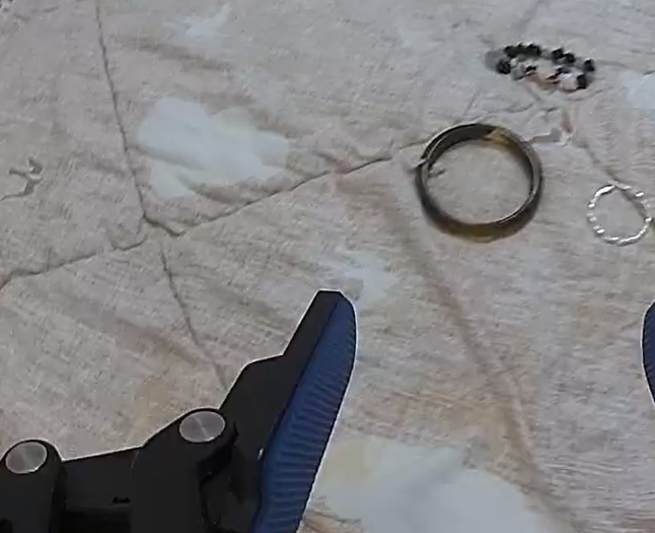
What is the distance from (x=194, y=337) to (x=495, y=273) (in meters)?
0.17

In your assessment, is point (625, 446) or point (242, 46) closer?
point (625, 446)

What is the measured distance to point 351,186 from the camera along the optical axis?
38.1 centimetres

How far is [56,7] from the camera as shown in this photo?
1.722 ft

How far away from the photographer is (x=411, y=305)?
13.38 inches

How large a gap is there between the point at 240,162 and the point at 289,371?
313 millimetres

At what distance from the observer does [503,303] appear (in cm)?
33.5

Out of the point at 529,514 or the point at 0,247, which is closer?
the point at 529,514

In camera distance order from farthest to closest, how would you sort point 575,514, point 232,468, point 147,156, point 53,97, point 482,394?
1. point 53,97
2. point 147,156
3. point 482,394
4. point 575,514
5. point 232,468

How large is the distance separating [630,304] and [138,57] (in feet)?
1.29

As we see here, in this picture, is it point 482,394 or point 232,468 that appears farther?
point 482,394

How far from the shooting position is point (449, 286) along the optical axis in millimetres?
343

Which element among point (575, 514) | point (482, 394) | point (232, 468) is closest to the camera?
point (232, 468)

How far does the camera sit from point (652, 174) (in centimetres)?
35.9

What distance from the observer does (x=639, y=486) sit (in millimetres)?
270

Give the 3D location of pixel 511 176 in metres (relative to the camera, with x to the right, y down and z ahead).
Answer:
(0.113, -0.055, 0.370)

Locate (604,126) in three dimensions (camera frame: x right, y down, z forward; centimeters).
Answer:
(18.6, -9.3, 38.4)

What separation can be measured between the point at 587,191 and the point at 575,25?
17.6 cm

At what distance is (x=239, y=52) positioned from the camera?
17.67 inches

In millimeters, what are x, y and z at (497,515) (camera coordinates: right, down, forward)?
(73, 120, 274)

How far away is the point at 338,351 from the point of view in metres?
0.11

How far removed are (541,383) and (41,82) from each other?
0.43m

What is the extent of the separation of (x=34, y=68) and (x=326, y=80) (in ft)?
0.86
